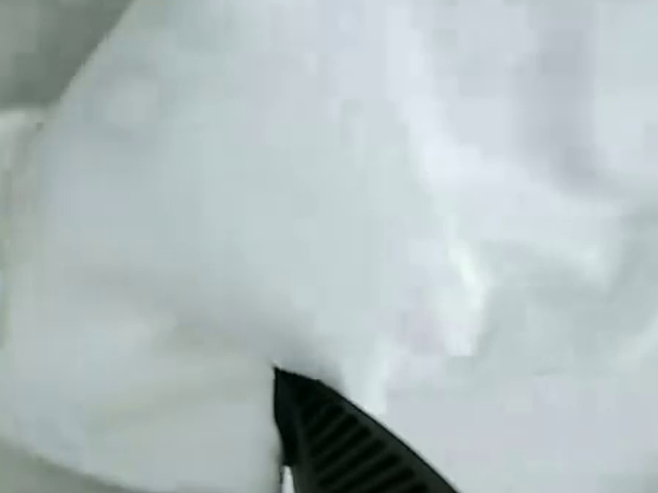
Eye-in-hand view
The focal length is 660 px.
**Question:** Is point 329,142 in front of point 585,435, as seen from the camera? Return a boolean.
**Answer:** true

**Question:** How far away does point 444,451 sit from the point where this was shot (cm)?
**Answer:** 20.4 cm

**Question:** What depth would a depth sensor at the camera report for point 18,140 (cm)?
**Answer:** 13.3 cm

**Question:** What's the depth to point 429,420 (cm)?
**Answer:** 21.1 cm

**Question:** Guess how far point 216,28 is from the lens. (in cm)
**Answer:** 12.6 cm

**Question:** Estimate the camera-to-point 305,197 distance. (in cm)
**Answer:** 14.9 cm

